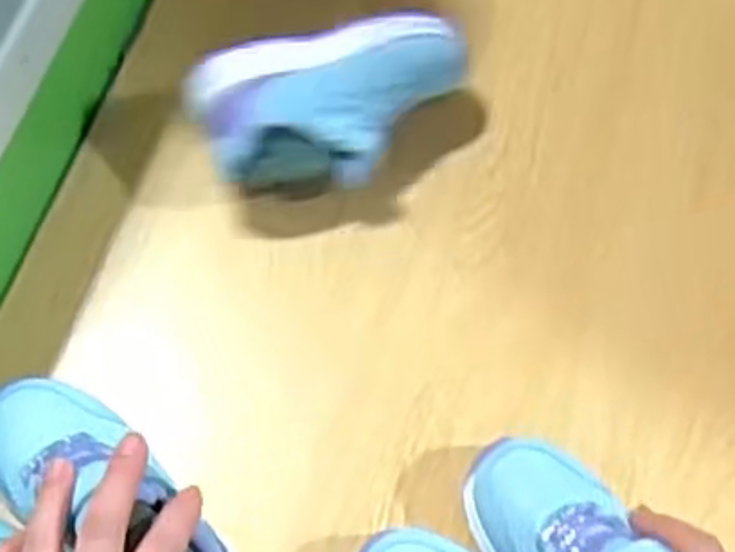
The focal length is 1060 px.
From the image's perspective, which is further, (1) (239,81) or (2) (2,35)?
(1) (239,81)

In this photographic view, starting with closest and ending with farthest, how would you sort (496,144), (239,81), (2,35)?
1. (2,35)
2. (239,81)
3. (496,144)

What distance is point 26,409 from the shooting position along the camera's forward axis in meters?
0.548

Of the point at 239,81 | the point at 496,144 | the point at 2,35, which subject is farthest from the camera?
the point at 496,144

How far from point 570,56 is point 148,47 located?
28.0cm

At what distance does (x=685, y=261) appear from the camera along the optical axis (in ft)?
2.158

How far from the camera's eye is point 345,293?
0.641 m

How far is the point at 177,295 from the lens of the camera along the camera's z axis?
628 mm

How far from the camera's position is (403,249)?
0.652 metres

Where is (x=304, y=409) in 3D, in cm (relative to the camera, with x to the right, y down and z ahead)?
(-3.6, 7.7, 60.9)

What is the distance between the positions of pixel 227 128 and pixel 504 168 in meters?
0.181

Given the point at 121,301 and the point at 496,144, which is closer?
the point at 121,301

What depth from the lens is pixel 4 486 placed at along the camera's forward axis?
534mm

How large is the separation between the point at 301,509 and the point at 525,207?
0.763 feet

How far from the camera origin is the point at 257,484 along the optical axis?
1.919 ft

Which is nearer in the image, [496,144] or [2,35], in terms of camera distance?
[2,35]

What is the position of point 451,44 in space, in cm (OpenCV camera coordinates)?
(5.1, -14.1, 65.5)

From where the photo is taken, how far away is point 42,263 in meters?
0.629

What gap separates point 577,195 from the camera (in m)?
0.671

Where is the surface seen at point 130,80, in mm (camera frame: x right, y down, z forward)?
(-153, -126, 685)

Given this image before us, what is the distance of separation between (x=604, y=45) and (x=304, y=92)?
0.232 m

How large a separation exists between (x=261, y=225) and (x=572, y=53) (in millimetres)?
243

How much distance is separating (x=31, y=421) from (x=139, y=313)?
9.9cm
